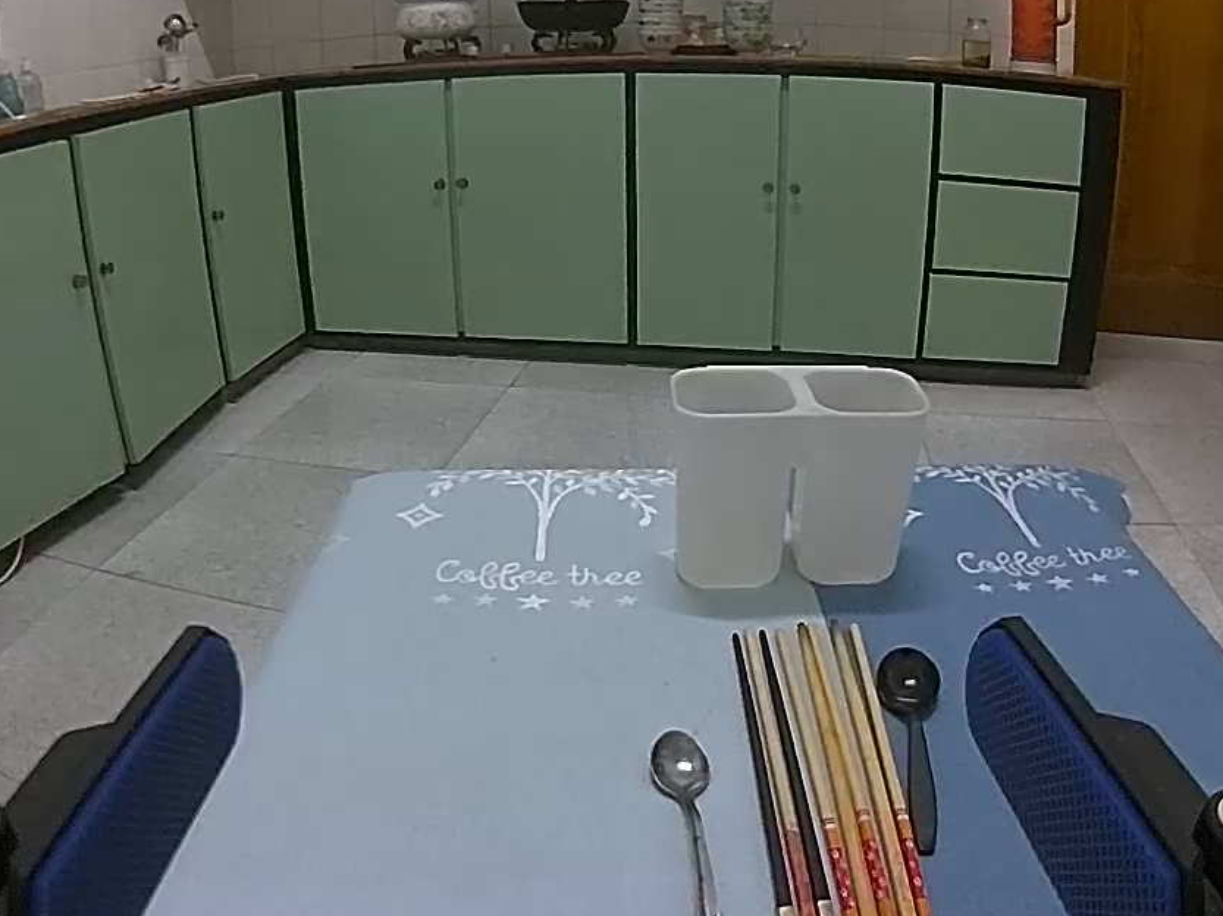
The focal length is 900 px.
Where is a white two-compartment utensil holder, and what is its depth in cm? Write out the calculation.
Location: (836, 433)
Edges: (677, 477), (912, 477)
Apparent span = 912 − 677 = 235 px
Actual span ≈ 14.1 cm
Depth = focal length × actual span ÷ apparent span = 900 × 14.1 ÷ 235 = 54.0 cm
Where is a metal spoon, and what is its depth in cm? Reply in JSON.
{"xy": [680, 771], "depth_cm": 39.2}
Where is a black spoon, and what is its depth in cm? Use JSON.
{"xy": [909, 678], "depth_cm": 43.8}
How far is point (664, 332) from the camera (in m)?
2.28
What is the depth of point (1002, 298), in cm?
205.4
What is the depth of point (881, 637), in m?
0.49
